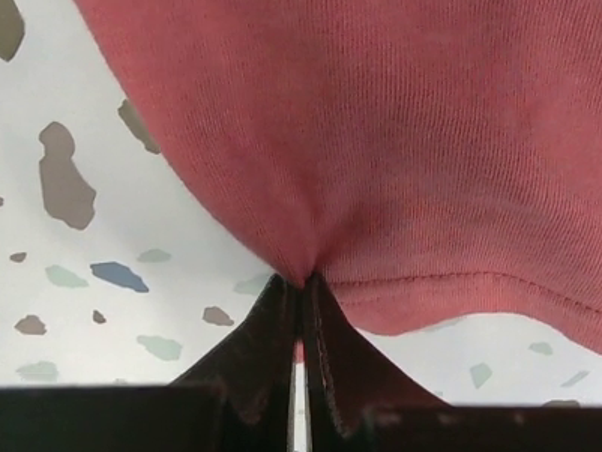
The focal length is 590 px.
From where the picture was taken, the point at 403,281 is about 14.9 cm away.
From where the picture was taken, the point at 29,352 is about 18.4 cm away.
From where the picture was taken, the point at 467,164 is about 11.8 cm away.
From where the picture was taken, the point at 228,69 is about 11.0 cm away.
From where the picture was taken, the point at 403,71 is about 10.6 cm away.
